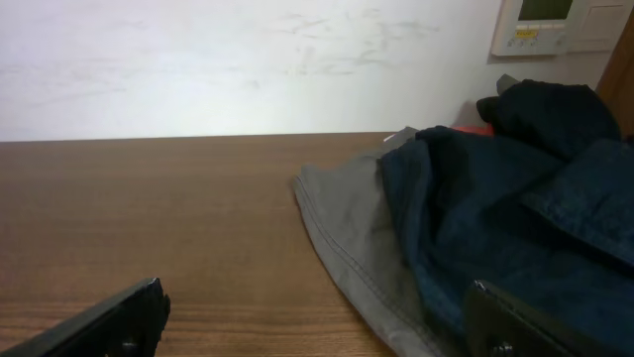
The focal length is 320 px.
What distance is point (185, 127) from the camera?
614mm

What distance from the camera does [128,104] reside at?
1.924 feet

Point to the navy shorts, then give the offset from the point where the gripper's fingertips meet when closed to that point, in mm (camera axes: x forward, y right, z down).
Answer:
[495,218], offset (240, 190, 8)

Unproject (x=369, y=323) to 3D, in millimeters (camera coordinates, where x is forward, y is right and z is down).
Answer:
(269, 46, 123)

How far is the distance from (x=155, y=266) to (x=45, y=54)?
462 millimetres

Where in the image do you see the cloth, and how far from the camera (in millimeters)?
(359, 256), 330 millimeters

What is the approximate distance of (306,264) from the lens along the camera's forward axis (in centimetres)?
33.4

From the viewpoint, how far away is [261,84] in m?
0.581

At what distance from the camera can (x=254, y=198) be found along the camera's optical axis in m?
0.439

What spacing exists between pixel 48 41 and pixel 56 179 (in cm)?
23.7

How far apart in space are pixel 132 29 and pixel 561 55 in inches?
29.64

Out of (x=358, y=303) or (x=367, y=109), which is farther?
(x=367, y=109)

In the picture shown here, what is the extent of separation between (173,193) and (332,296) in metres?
0.278

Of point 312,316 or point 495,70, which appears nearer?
point 312,316

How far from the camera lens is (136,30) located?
52.6cm

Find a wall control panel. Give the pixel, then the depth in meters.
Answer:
(540, 24), 0.543 meters

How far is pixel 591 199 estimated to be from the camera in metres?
0.279

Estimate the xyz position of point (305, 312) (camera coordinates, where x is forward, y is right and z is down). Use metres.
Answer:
(0.285, -0.008, 0.120)

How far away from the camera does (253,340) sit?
263 mm

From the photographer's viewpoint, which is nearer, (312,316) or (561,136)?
(312,316)
